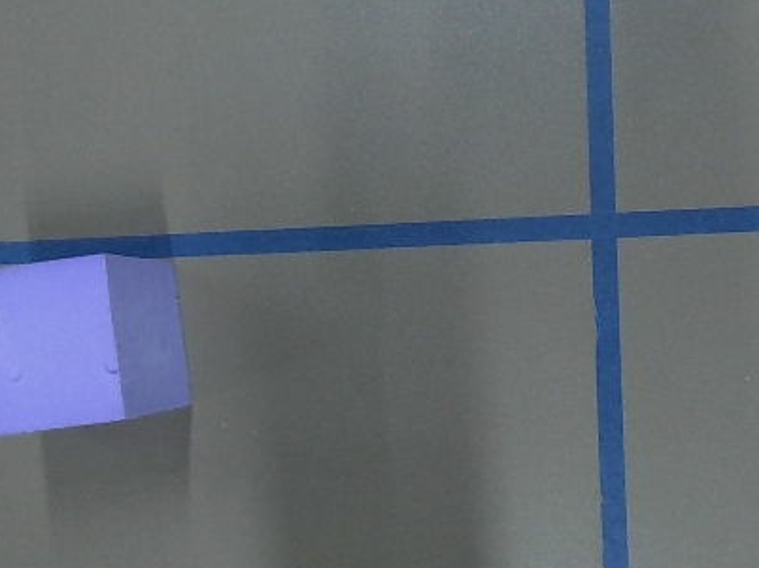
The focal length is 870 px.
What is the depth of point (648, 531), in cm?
34.9
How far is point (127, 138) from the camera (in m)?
0.373
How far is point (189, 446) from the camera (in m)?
0.368
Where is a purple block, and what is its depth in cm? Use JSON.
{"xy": [67, 342], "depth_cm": 31.2}
